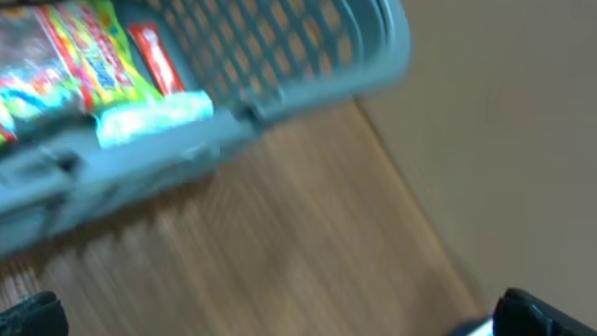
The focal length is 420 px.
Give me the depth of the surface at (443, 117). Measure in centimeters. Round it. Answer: Approximately 60cm.
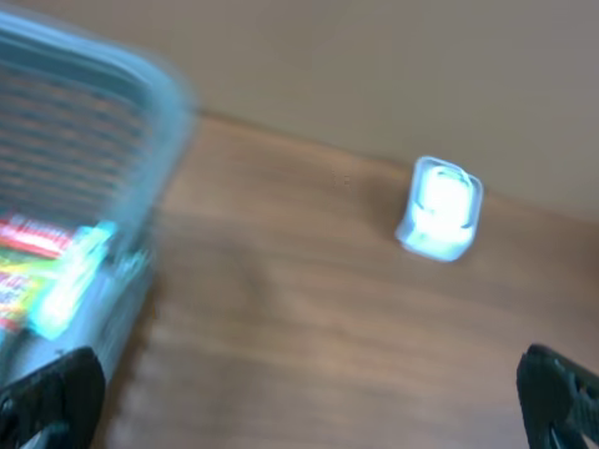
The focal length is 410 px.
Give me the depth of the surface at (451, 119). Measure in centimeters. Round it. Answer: Approximately 63cm.
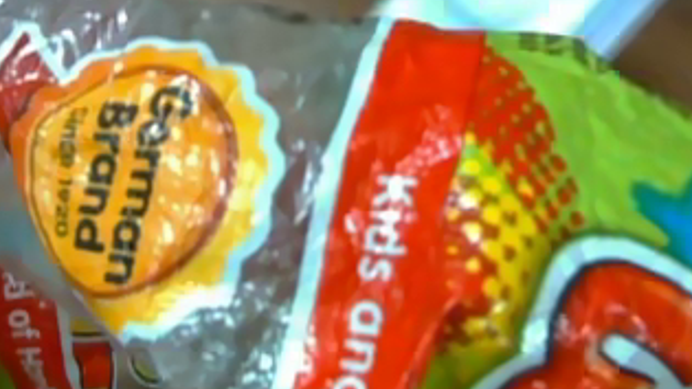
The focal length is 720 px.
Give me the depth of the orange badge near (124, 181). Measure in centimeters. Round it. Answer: Approximately 7cm.
